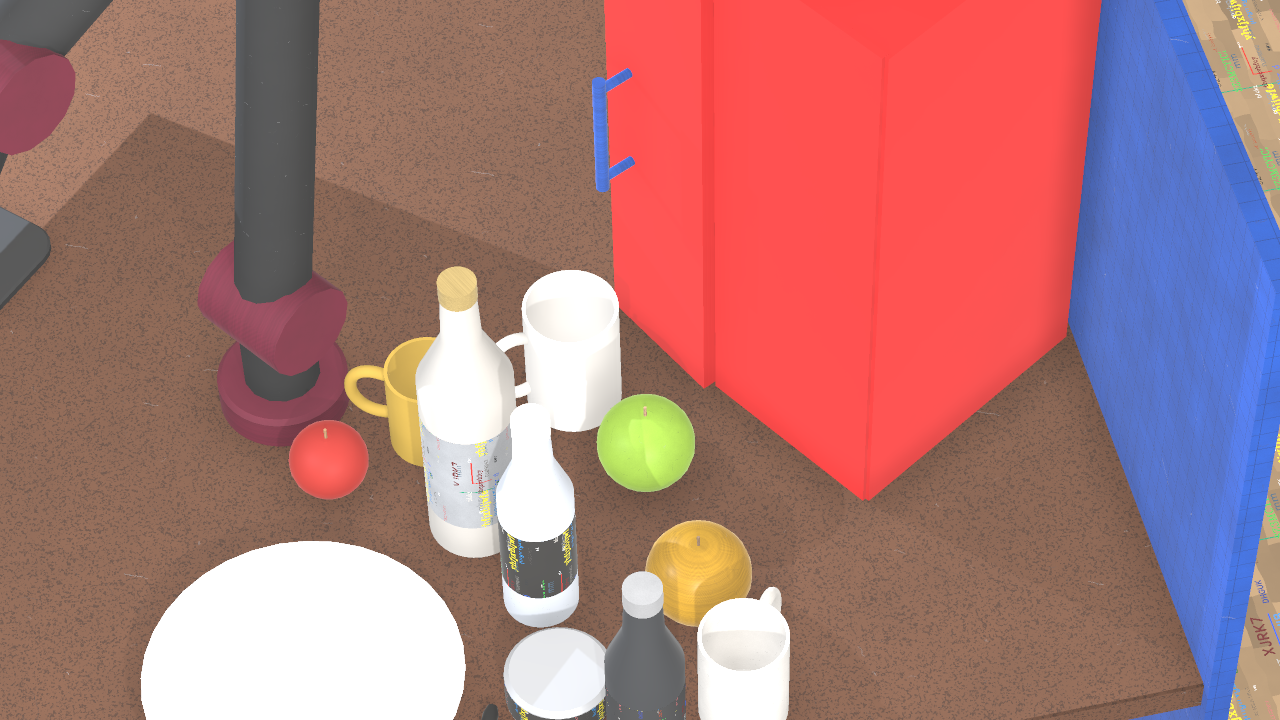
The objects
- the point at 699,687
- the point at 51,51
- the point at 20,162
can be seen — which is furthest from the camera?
the point at 20,162

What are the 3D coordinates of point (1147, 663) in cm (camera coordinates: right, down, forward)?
(39.6, 23.7, 314.8)

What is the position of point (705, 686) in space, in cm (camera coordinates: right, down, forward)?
(5.0, 24.9, 307.4)

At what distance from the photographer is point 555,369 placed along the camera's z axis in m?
3.238

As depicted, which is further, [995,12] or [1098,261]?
[1098,261]

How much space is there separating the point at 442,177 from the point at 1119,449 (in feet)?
2.094

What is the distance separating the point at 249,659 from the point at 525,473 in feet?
0.949

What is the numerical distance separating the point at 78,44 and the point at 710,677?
920mm

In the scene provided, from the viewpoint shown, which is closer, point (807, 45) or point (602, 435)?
point (807, 45)

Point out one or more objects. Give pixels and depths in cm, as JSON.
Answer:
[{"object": "mug", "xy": [744, 660], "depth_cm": 313.7}]

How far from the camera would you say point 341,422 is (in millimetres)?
3247

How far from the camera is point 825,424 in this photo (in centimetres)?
322.2

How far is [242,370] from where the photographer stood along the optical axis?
10.827ft

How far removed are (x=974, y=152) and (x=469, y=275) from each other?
39.0cm

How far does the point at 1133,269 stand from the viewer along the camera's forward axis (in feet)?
10.213

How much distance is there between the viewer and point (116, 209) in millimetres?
3456

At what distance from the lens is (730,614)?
3.085 metres

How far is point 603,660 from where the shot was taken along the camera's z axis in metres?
3.117
